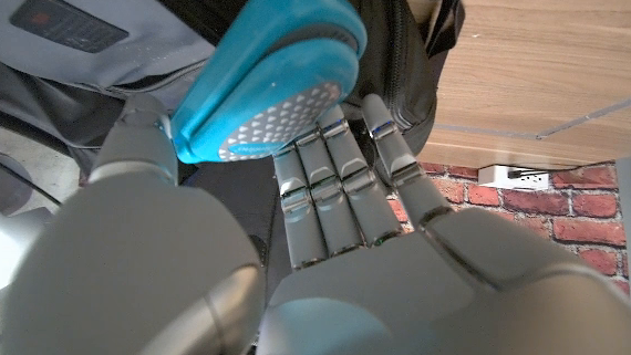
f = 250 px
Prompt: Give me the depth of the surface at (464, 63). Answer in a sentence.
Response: The surface at (464, 63) lies at roughly 11.4 in from the camera.

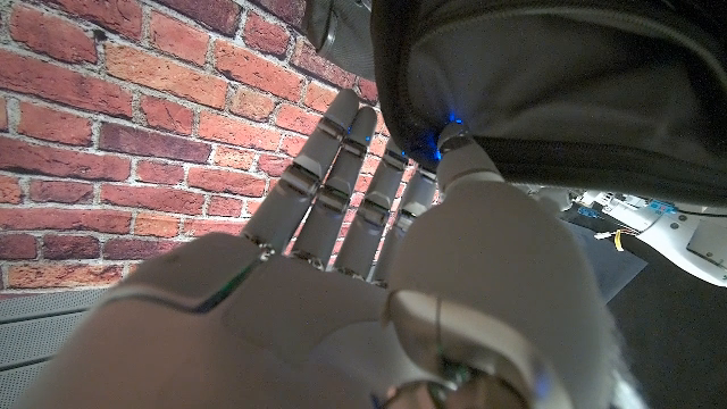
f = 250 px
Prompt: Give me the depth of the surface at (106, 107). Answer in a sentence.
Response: The surface at (106, 107) lies at roughly 18.6 in from the camera.

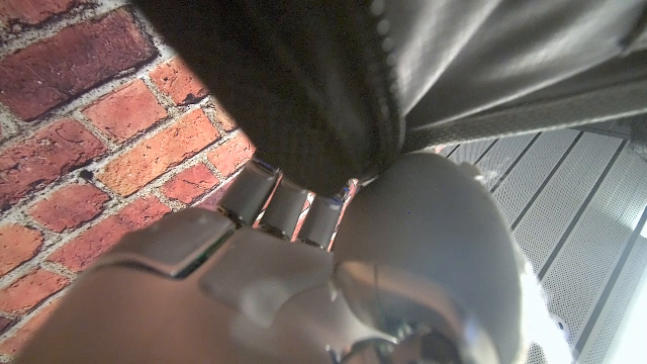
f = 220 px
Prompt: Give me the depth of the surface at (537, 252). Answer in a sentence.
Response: The surface at (537, 252) lies at roughly 45.7 in from the camera.

